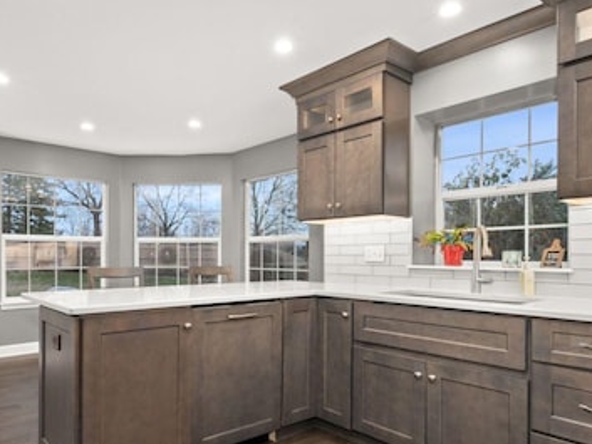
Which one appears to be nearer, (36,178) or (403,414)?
(403,414)

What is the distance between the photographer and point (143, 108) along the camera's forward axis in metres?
4.11

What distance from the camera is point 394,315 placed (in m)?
2.44

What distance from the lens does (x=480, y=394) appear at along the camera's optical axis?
6.84 feet

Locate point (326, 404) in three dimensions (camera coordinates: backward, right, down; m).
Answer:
(-2.73, 0.18, 1.18)

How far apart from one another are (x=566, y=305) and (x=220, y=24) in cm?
239

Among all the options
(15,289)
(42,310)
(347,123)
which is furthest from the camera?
(15,289)

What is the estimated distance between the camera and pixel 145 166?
5.88m

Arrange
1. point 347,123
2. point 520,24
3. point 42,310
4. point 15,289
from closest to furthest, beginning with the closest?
point 42,310 < point 520,24 < point 347,123 < point 15,289

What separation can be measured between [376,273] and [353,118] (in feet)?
3.85

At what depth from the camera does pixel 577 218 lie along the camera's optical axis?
98.4 inches

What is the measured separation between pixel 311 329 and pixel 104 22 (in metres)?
2.25

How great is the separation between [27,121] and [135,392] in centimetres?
365

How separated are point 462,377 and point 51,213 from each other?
506cm

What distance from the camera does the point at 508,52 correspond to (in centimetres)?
285

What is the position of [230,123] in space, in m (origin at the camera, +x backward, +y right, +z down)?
(-4.60, -0.70, -0.99)

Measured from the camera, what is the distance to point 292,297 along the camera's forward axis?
2.71 metres

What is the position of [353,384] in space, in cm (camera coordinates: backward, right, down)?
(-260, 33, 99)

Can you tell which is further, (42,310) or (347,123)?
(347,123)

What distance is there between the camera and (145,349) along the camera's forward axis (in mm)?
2003

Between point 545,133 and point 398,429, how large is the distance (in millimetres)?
2002

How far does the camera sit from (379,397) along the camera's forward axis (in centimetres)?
245
